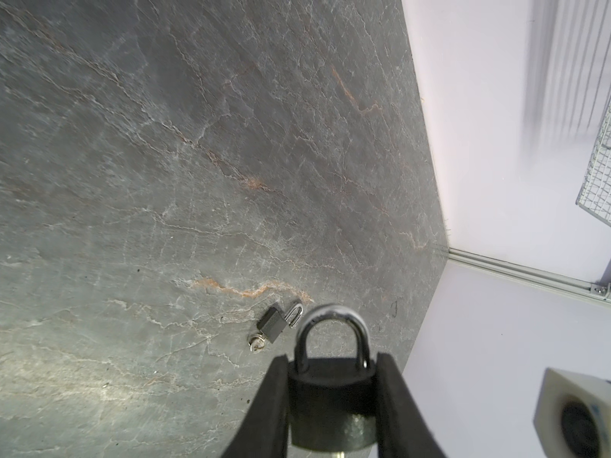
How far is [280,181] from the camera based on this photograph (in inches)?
11.39

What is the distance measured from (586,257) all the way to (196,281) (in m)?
0.852

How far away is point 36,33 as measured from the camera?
0.156 meters

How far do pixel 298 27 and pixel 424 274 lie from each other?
612mm

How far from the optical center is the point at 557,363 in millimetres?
590

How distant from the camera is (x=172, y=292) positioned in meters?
0.234

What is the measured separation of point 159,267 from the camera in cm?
22.3

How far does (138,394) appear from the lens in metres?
0.232

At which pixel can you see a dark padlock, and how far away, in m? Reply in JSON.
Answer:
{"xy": [333, 396], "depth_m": 0.078}

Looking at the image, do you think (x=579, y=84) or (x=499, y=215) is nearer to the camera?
(x=579, y=84)

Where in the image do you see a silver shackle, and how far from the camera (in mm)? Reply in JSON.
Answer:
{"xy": [333, 315], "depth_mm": 87}

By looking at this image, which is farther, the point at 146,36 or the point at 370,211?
the point at 370,211

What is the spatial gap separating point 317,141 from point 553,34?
1.231 feet

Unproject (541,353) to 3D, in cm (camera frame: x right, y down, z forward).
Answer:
(60.9, 30.1, 61.4)

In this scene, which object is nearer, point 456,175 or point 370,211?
point 370,211

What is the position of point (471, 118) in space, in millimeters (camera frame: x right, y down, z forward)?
(332, -206, 485)

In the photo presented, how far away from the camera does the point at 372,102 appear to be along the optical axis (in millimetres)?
376

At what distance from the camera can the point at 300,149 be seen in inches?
11.80

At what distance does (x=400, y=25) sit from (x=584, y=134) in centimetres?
35.8
